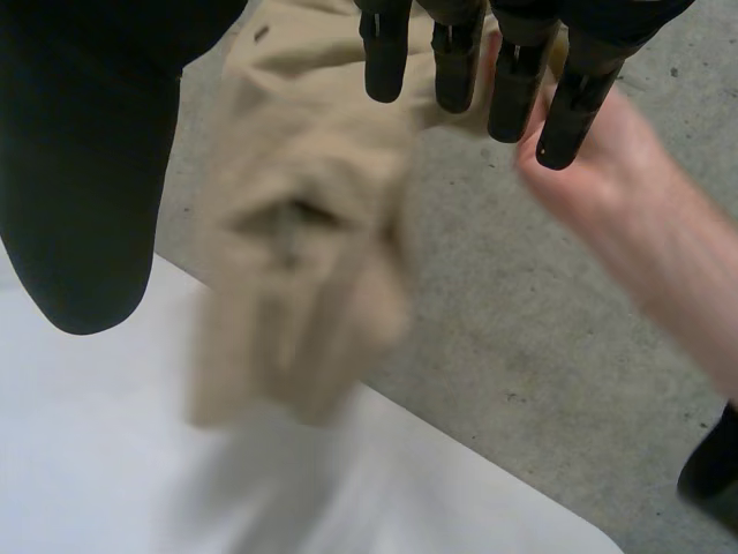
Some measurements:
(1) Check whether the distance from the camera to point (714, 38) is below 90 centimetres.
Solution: Yes
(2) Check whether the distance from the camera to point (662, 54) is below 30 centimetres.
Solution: No
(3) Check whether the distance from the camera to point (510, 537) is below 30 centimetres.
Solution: No
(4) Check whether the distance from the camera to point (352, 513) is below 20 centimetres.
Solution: No
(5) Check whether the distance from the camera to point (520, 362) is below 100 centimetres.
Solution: Yes
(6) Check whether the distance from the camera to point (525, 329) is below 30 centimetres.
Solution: No
